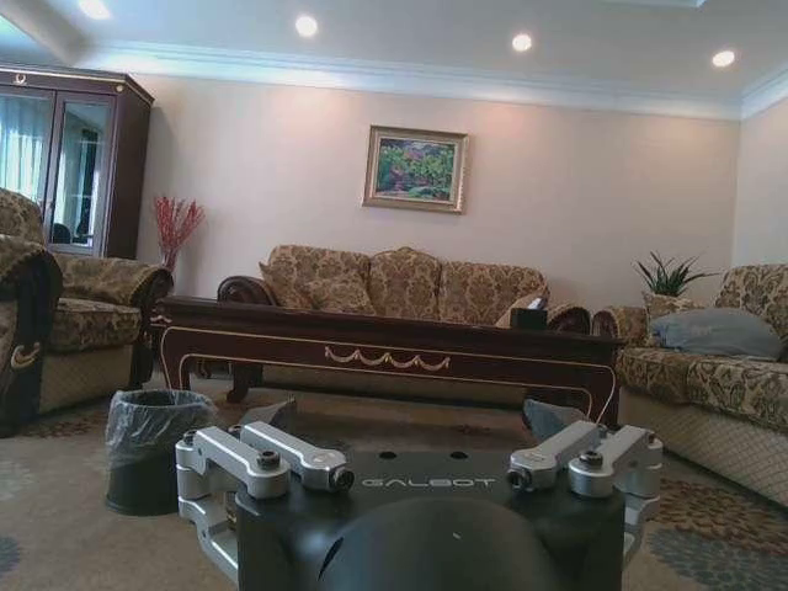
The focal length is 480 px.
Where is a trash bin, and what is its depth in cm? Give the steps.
Location: (150, 450)
Edge pixels: (160, 390), (160, 514)
Size in the image = 514 - 390 = 124 px
Real size ≈ 32.4 cm
Depth = focal length · real size / size in the image = 480 · 32.4 / 124 = 125.4 cm
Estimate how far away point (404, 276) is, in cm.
355.7
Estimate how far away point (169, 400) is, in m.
1.34
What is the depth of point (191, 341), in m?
1.76
